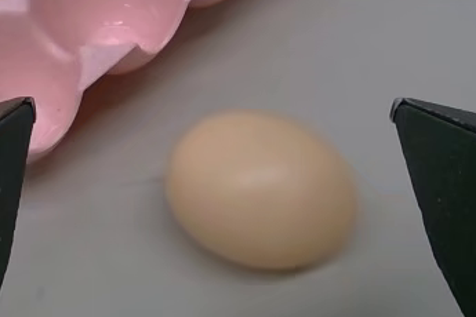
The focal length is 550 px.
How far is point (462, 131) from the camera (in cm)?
8.1
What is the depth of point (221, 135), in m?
0.13
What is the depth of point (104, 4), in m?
0.19
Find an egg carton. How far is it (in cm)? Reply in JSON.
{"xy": [93, 24], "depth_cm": 18.5}
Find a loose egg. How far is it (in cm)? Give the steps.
Pixel: (262, 188)
Edge pixels: (175, 145), (348, 237)
Apparent size = √((348 - 175)² + (237 - 145)²) = 196 px
Actual size ≈ 4.8 cm
Depth = focal length · actual size / apparent size = 550 · 4.8 / 196 = 13.5 cm
